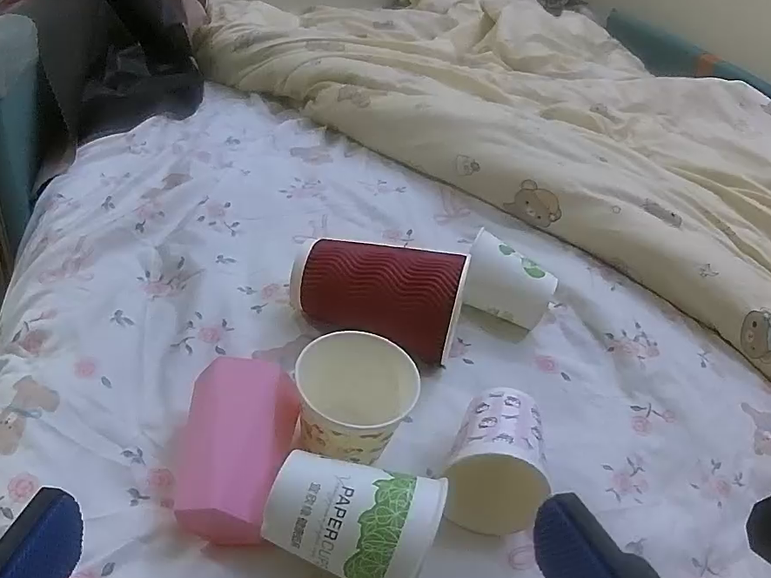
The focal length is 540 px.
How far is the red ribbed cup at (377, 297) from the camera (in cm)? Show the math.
Physical size ≈ 12.6 cm
Edge pixels: (294, 283), (458, 311)
Size in pixels = sqrt((458 - 294)^2 + (311 - 283)^2) = 166 px
Depth = focal length * physical size / size in pixels = 540 * 12.6 / 166 = 41.0 cm
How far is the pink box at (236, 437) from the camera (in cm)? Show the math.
Physical size ≈ 10.6 cm
Edge pixels: (209, 539), (258, 360)
Size in pixels = sqrt((258 - 209)^2 + (539 - 360)^2) = 186 px
Depth = focal length * physical size / size in pixels = 540 * 10.6 / 186 = 30.8 cm
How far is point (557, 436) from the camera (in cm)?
36.0
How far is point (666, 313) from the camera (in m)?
0.455
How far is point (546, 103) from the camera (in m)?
0.753
